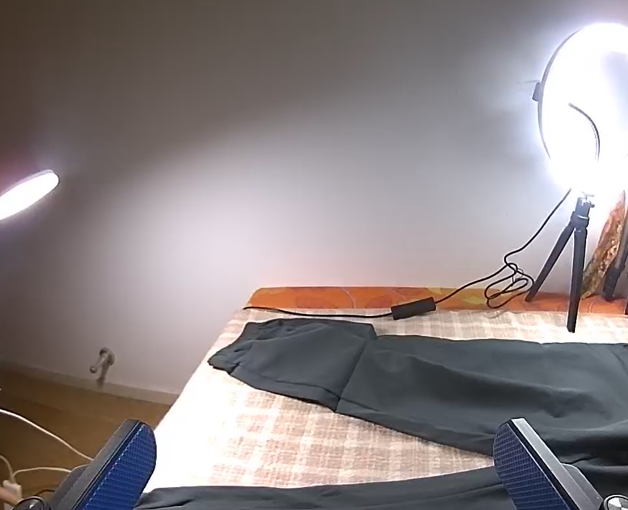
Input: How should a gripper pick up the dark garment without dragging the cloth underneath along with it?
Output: Pinch a raised fold or edge of the garment lightly and lift it straight up before moving it sideways.
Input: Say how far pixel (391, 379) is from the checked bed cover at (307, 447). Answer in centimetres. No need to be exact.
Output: 12 centimetres
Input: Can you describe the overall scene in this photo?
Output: A dark grey garment lies spread out on a checked cloth in front of a plain pale wall. A bright ring light stands on black legs at the right, with its cable and a small black inline box nearby, and another lit lamp shows at the left edge. Two gripper fingers with blue textured pads reach in from the bottom.
